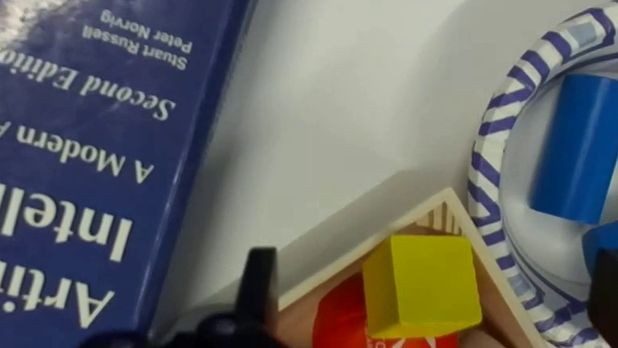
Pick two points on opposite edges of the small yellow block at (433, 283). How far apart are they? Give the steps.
Actual span ≈ 4.2 cm
Edge pixels: (364, 290), (476, 280)
Span in pixels = √((476 - 364)² + (290 - 280)²) = 112 px
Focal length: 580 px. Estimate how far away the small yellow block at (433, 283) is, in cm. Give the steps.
Depth = focal length × actual span / span in pixels = 580 × 4.2 / 112 = 21.8 cm
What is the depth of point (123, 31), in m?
0.202
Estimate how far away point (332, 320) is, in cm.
24.2
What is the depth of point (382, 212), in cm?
27.4
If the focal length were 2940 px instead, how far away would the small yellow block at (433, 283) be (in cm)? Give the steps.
Depth = focal length × actual span / span in pixels = 2940 × 4.2 / 112 = 110.2 cm
